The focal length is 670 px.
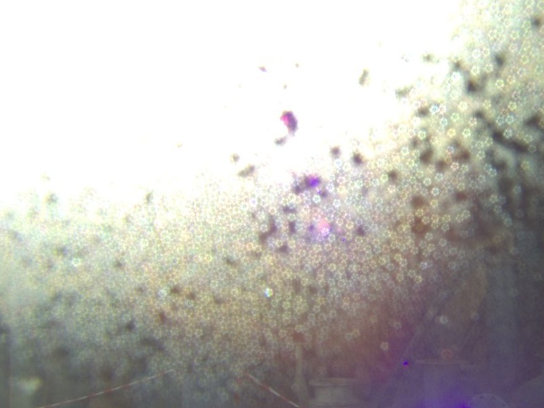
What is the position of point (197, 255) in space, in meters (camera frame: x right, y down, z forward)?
(-1.78, 1.24, 16.87)

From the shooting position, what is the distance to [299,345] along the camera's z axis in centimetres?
888

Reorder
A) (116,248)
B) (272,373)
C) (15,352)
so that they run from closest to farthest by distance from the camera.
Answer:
(15,352), (272,373), (116,248)

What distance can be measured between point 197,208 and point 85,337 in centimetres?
1470

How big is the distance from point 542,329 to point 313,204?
13078mm

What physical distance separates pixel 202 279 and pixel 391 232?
20.3ft

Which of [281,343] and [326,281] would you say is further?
[326,281]

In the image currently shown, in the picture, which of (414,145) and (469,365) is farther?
(414,145)

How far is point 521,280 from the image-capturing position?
6.59 metres

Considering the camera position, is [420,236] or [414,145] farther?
[420,236]

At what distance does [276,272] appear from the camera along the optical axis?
19152 millimetres

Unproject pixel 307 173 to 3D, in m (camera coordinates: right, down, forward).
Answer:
(0.92, -0.72, 16.92)

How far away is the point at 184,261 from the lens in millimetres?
16470

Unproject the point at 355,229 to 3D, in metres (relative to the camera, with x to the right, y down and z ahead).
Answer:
(2.60, 0.73, 20.56)

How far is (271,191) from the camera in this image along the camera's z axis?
1824 cm

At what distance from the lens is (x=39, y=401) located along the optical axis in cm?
671

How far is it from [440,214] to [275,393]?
12336mm

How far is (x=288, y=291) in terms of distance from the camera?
19.5m

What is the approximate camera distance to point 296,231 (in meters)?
19.4

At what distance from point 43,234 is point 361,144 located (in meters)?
6.55

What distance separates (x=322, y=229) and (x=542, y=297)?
44.2ft

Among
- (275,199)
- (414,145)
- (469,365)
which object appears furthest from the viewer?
(275,199)

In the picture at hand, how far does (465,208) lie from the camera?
18.6 meters
